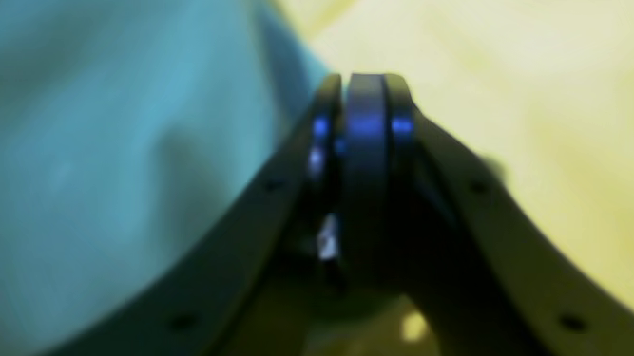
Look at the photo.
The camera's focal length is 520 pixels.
What's the distance between the surface at column 136, row 247 and the surface at column 40, row 294, in centimetres? Tell me briefly. -> roughly 3 cm
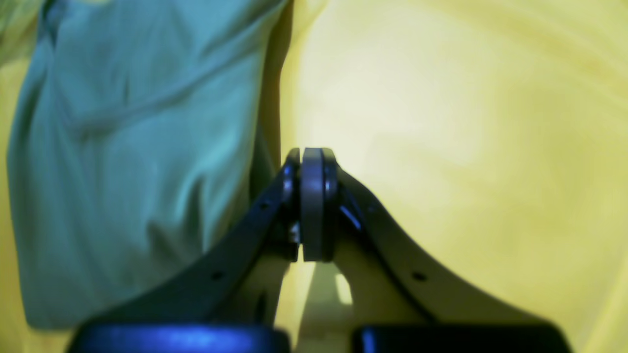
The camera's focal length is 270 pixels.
What's the distance between the surface at column 445, row 205 and the surface at column 473, row 75, in centimetres? Tell me briefly. -> roughly 10 cm
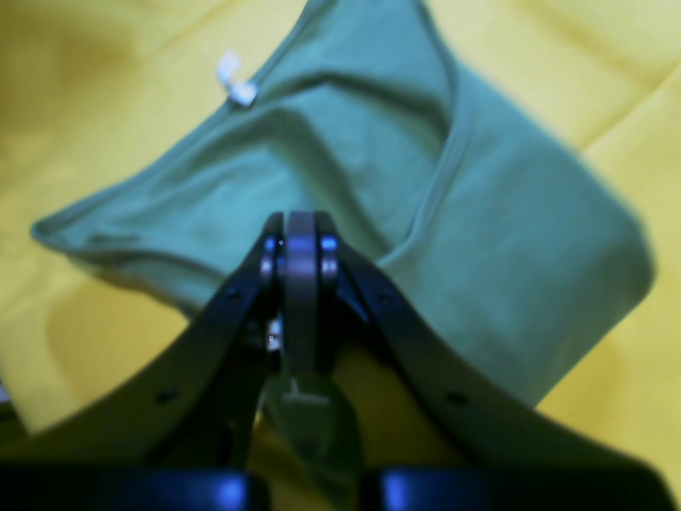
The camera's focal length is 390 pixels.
What's the distance between the surface at column 625, row 446 and the surface at column 314, row 283, in centimetres? Tell me briefly. -> roughly 20 cm
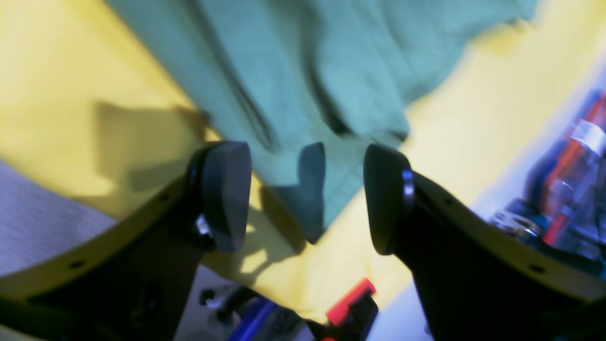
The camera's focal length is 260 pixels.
What's the distance between the surface at column 515, row 92 and the surface at column 57, row 94, in centimetres? Tell me briefly. -> roughly 33 cm
